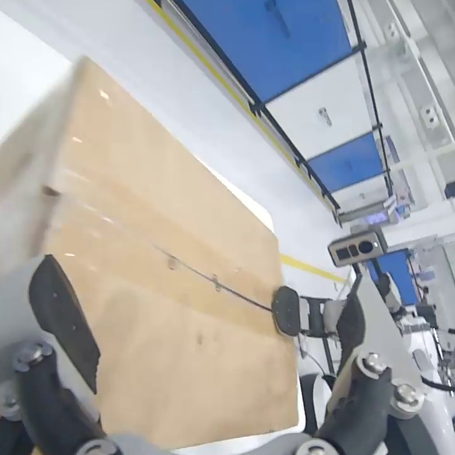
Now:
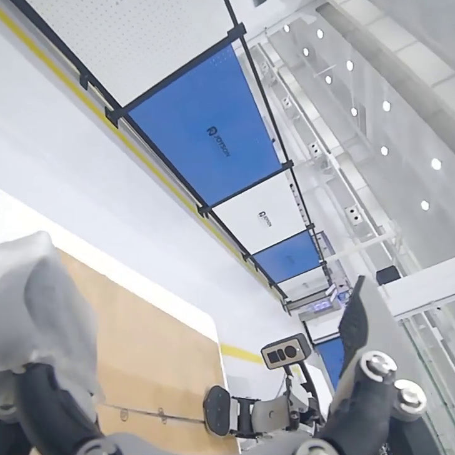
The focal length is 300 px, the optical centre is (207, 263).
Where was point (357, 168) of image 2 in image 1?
[442, 57]
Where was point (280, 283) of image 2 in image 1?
[334, 192]
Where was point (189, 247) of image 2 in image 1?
[239, 149]
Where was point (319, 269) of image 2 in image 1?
[380, 178]
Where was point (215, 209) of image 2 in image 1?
[269, 106]
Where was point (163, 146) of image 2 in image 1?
[213, 28]
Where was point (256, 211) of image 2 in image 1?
[316, 108]
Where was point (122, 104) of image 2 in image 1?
out of view
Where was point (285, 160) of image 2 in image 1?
[357, 43]
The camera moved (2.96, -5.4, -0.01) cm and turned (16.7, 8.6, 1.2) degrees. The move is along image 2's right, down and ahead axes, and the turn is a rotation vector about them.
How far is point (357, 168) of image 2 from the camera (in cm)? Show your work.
In image 1: (442, 57)
Lens distortion: too large to triangulate
Estimated depth ≈ 671.3 cm
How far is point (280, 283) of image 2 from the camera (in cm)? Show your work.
In image 1: (334, 192)
Lens distortion: small
With the camera's turn undone = (334, 192) rotated by (-16.7, -8.6, -1.2) degrees = (281, 280)
Disparity in y = 280 − 283 = -3 px, too small to triangulate
Estimated depth ≈ 522.0 cm
